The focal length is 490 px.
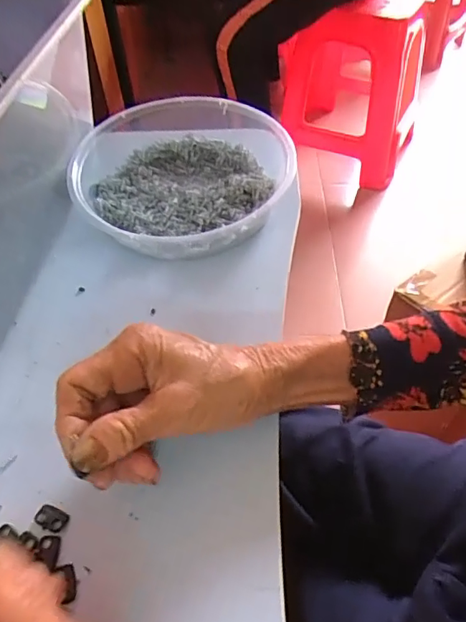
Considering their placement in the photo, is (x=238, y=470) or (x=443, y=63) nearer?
(x=238, y=470)

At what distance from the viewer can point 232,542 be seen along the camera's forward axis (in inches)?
10.48

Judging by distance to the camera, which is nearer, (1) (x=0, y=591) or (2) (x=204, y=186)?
(1) (x=0, y=591)

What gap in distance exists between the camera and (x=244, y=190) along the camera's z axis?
41.6 cm

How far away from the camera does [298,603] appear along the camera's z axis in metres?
0.382

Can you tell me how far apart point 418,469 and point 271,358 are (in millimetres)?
222

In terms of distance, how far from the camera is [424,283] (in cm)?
69.3

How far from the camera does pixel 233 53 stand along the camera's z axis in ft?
4.985

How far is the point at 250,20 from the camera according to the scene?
4.475 feet

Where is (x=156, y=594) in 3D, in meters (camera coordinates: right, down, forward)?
(-0.040, 0.146, 0.251)

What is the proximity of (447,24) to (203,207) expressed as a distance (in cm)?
219.7

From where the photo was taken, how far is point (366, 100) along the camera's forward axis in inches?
71.21

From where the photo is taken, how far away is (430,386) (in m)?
0.298

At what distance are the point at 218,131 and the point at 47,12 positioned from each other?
0.171 meters

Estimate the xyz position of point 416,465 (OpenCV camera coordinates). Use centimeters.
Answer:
(15.7, 13.2, 41.7)

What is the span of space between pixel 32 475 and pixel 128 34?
71.20 inches

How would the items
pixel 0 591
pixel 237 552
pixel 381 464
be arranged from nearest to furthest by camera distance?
pixel 0 591, pixel 237 552, pixel 381 464

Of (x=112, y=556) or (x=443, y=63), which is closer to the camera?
(x=112, y=556)

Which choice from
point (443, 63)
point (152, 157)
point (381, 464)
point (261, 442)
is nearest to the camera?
point (261, 442)

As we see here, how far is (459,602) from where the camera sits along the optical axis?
343mm

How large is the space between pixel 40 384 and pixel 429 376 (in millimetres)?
252

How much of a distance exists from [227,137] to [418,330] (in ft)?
0.897

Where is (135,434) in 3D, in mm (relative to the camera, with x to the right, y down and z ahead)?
(-48, 61, 241)
